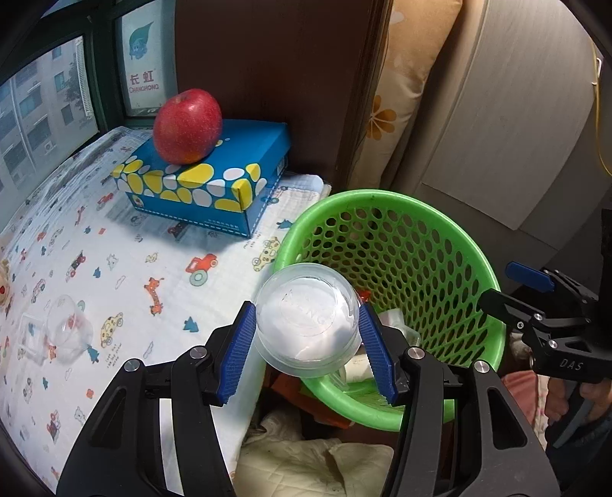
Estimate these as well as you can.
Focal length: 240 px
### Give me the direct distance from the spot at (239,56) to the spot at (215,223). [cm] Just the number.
24.1

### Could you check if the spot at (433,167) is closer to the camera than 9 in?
No.

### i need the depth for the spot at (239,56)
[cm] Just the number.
23.9

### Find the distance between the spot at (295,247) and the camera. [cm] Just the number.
22.4

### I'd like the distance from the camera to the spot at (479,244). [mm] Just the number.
609

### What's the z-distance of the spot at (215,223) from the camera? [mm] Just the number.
276

